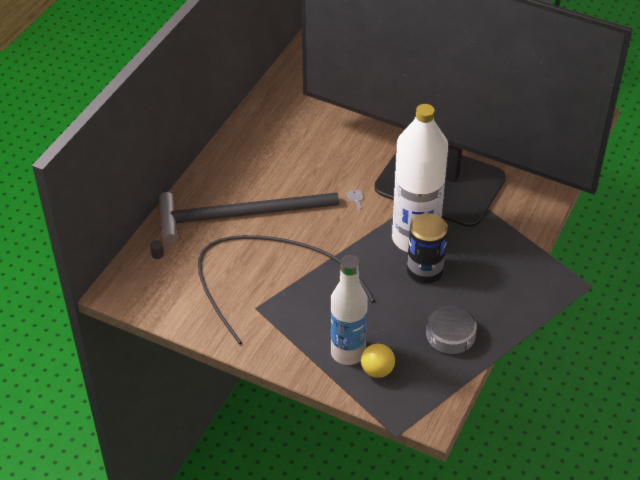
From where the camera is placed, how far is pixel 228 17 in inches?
94.42

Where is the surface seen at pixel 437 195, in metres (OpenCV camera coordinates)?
(0.207, -0.078, 2.201)

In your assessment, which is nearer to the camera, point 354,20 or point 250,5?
point 354,20

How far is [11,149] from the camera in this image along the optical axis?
12.220ft

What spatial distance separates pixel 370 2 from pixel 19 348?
4.955 ft

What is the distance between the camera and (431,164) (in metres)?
2.13

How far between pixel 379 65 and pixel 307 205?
29.6cm

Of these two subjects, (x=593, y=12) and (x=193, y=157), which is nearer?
(x=193, y=157)

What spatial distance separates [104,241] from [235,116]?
460 mm

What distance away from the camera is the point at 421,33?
2183 millimetres

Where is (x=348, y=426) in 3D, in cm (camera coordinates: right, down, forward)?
(7.0, 45.5, 305.1)

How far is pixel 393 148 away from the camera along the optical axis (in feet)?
8.17

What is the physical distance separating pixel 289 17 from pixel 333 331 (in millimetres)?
865

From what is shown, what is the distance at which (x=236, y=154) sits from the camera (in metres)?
2.48

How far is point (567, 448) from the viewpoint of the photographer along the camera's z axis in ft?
9.86

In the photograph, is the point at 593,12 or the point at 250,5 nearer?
the point at 250,5

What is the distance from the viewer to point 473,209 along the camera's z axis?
2.36 meters

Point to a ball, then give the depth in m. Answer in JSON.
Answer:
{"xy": [378, 360], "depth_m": 2.067}
